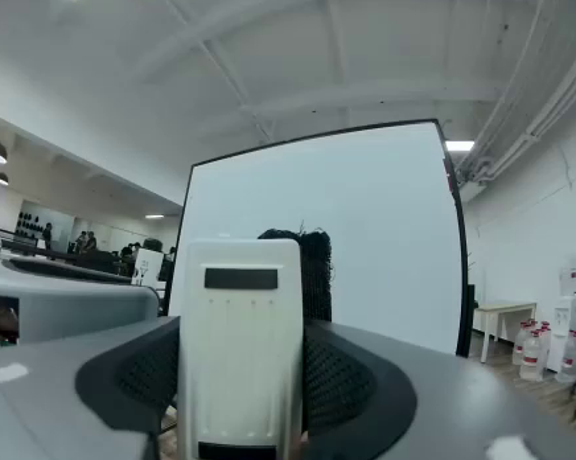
Where in the image do you see a whiteboard, and how far from the camera (in feet)? It may not be in the frame, in which case answer "unknown". Answer: (340, 243), 2.4 feet
Depth reading at point (230, 52)? Measure in feet. Answer: 6.5 feet
